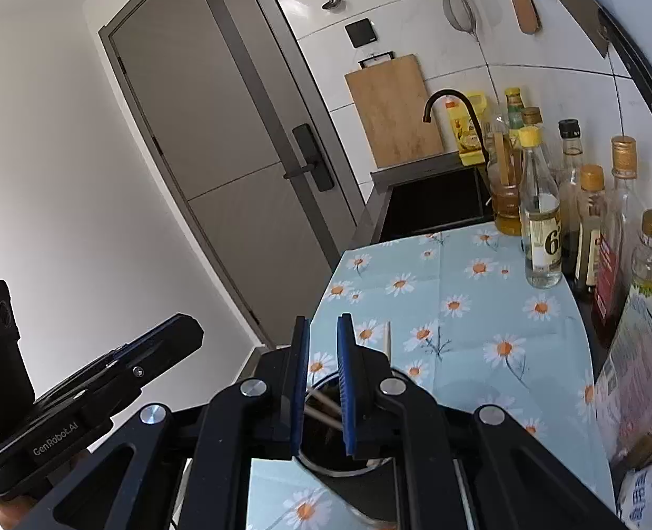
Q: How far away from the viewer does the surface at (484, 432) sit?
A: Somewhere near 6.3 cm.
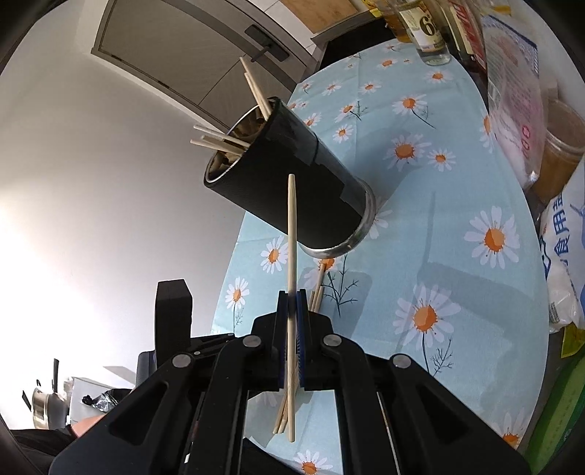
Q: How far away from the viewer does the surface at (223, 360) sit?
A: Somewhere near 6.6 cm.
